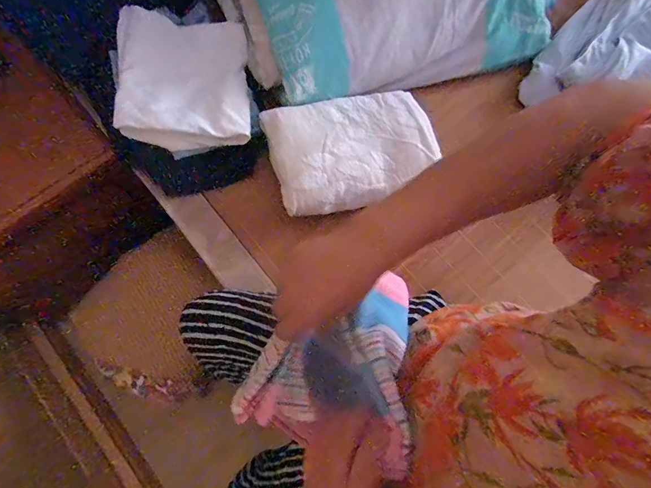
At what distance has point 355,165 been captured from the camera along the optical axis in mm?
536

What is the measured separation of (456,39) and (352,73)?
8.52 inches

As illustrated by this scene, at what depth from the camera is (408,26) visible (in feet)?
1.969

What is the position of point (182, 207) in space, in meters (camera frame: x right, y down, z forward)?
(-0.247, -0.062, 0.575)

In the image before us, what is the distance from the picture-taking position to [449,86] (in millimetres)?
668

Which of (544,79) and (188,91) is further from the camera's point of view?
(544,79)

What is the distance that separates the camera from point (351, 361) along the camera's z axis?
318mm

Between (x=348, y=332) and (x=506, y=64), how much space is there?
0.633 meters

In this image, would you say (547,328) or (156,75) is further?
(156,75)

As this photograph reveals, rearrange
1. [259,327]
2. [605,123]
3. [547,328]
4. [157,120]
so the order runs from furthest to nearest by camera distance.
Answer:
[605,123], [157,120], [259,327], [547,328]

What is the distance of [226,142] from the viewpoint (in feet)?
1.804

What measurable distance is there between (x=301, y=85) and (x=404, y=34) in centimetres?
21.3

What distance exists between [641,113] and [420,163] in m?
0.395

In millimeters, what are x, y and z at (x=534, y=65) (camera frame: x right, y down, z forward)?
(394, -336, 649)

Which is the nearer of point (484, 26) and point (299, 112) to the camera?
point (299, 112)

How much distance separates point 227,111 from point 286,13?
0.574 ft

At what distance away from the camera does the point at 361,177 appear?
0.536 m

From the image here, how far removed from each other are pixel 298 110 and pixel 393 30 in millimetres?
220

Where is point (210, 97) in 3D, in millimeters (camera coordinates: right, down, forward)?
(-195, -247, 570)

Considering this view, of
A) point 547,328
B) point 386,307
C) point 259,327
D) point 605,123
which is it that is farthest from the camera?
point 605,123

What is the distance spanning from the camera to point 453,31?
0.626 m

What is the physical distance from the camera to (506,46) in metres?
0.649

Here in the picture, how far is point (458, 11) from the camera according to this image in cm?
61.1
